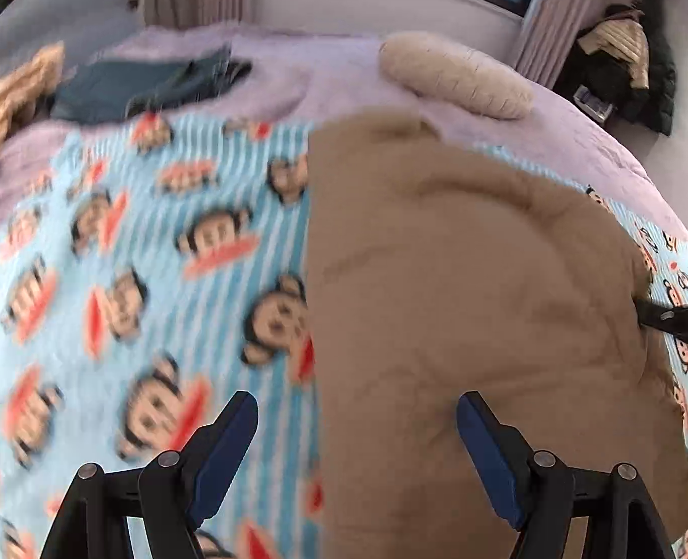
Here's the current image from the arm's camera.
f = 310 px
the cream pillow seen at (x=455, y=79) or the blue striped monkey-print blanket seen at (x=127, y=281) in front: The blue striped monkey-print blanket.
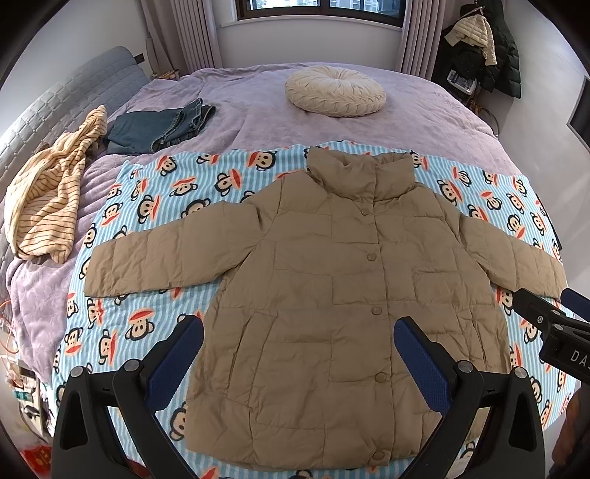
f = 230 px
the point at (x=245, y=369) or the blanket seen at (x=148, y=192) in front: The point at (x=245, y=369).
